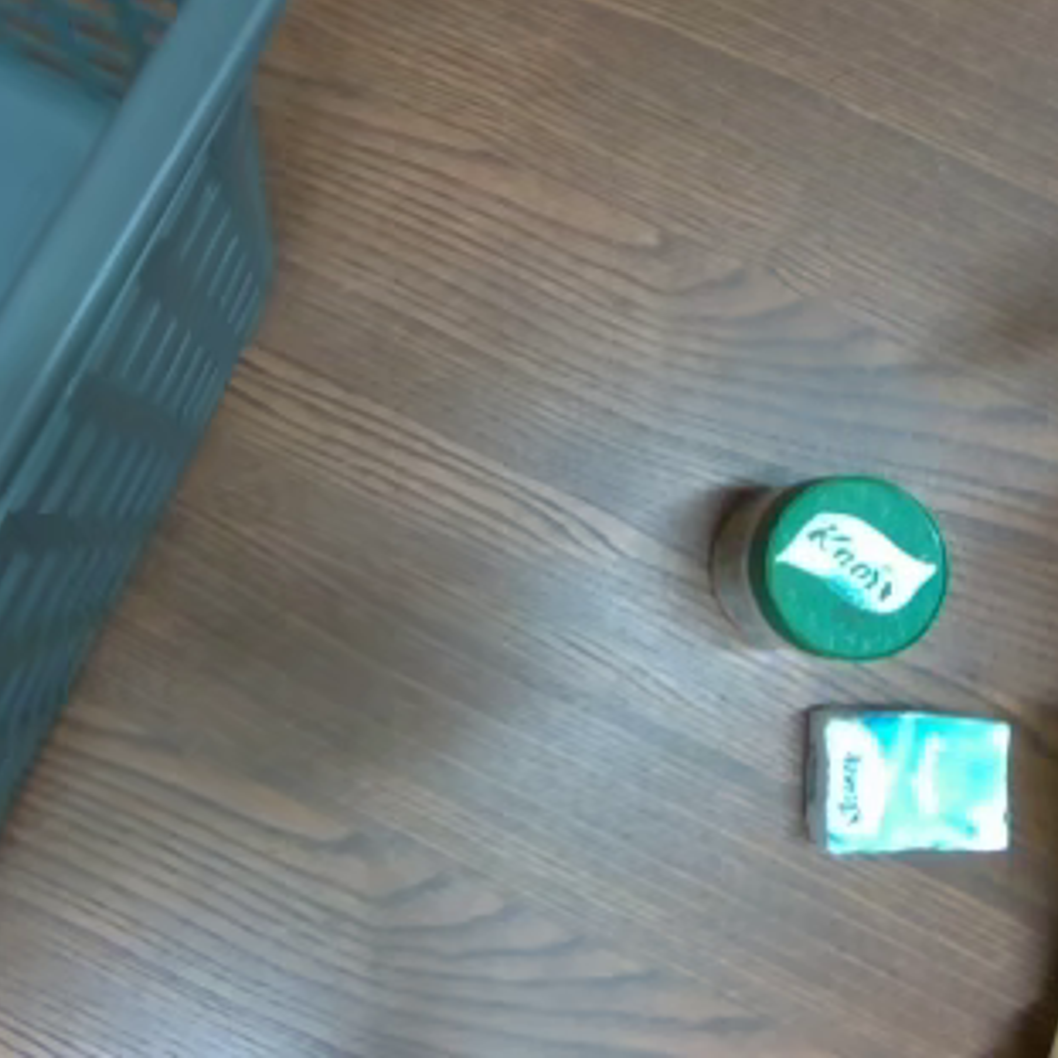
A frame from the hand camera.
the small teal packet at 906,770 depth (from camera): 0.435m
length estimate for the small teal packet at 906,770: 0.077m
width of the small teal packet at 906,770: 0.054m
